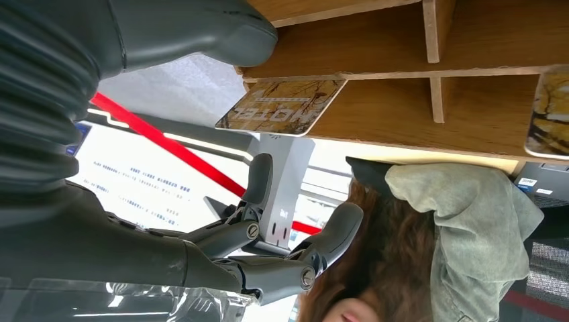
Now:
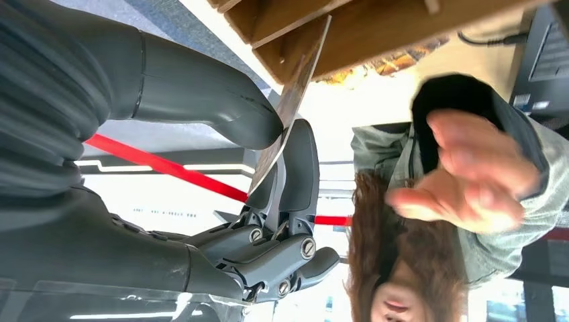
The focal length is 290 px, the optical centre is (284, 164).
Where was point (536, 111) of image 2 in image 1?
[539, 193]
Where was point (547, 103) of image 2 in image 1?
[550, 192]
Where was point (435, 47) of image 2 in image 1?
hidden
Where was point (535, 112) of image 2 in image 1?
[537, 194]
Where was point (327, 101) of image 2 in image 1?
hidden
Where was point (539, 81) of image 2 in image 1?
[549, 172]
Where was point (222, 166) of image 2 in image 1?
[225, 148]
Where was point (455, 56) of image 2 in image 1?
hidden
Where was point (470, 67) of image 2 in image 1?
hidden
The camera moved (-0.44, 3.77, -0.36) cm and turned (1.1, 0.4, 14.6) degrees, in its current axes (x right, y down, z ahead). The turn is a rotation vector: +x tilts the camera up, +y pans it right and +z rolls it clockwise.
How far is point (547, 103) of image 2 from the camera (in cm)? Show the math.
In image 1: (550, 192)
Lens distortion: small
Without the rotation = (550, 192) rotated by (-1.1, -0.4, -14.6) degrees = (545, 130)
Disparity in y = 130 - 103 = 27 px
Pixels from centre = 130 - 164 = -34 px
Depth = (focal length * move down - pixels from centre * move ahead) / disparity = (290 * 3.77 - (-34) * (-0.36)) / 27 = (1093.3 - 12.24) / 27 = 1081.06 / 27 = 40.0 cm
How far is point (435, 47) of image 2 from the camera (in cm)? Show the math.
In image 1: hidden, so can't triangulate
Depth ≈ 32.2 cm
